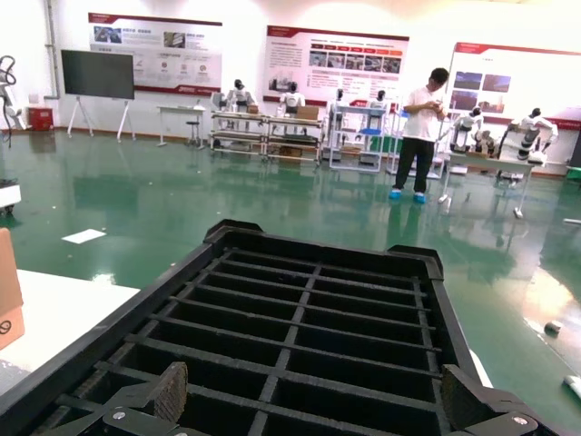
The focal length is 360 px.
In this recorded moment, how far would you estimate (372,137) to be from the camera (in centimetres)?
616.8

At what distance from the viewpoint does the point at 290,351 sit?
344 millimetres

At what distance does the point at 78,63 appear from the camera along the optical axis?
20.683 feet

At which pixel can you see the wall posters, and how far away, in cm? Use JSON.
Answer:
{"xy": [336, 61], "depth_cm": 634.3}

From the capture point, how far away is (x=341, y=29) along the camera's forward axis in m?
6.19

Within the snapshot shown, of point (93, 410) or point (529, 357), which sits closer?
point (93, 410)

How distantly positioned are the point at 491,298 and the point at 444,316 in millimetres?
2313

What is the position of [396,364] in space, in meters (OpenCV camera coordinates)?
(0.106, 0.147, 0.360)

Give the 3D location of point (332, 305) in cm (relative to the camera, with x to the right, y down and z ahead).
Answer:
(5.1, 10.7, 44.8)

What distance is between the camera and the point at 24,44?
5.97 metres

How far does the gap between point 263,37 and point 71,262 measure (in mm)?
5504

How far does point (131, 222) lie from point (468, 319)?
261.6 cm

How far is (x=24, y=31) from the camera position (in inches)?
233.95

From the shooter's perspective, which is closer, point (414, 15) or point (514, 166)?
point (514, 166)

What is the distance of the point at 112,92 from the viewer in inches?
253.18

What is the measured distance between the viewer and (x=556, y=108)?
579.9cm

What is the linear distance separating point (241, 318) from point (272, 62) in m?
6.77

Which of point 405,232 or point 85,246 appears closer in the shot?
point 85,246
